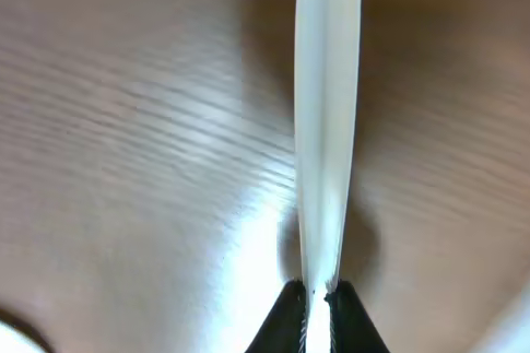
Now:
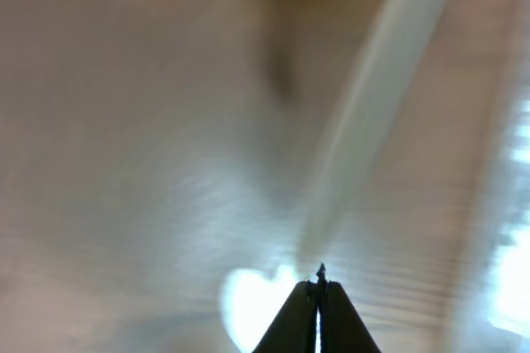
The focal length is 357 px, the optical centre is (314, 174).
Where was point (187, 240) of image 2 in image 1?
[48, 293]
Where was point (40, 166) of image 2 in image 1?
out of view
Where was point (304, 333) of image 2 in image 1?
on the gripper
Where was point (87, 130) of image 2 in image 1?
out of view
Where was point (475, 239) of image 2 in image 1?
[486, 343]
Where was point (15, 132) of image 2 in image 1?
out of view
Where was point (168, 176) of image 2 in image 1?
[1, 206]
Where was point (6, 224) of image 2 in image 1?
out of view
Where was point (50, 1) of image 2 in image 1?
out of view
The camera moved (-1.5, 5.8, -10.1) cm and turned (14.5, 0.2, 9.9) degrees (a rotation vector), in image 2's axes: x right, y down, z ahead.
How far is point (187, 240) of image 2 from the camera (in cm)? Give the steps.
Match in image 1: (48, 293)
Lens distortion: small
Without the rotation = (48, 293) rotated by (-14.5, -0.2, -9.9) degrees = (43, 460)
Parallax in y = 460 - 240 = 220 px
Pixels from centre = 460 - 174 = 286 px
Depth = (focal length * move down - pixels from centre * move ahead) / parallax = (357 * 5.8 - 286 * (-10.1)) / 220 = (2070.6 - (-2888.6)) / 220 = 4959.2 / 220 = 22.5 cm
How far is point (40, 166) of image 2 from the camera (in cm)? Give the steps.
Match in image 1: out of view, so can't triangulate
Estimated depth ≈ 20.4 cm
